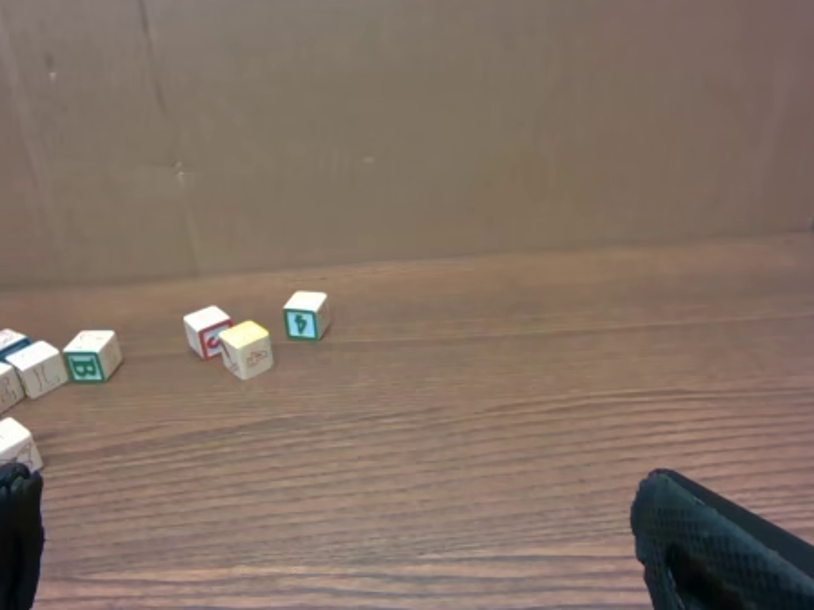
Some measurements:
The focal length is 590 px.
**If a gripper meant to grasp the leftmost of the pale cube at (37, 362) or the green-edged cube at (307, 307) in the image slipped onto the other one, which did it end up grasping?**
The green-edged cube.

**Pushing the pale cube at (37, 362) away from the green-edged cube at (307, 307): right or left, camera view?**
Left.

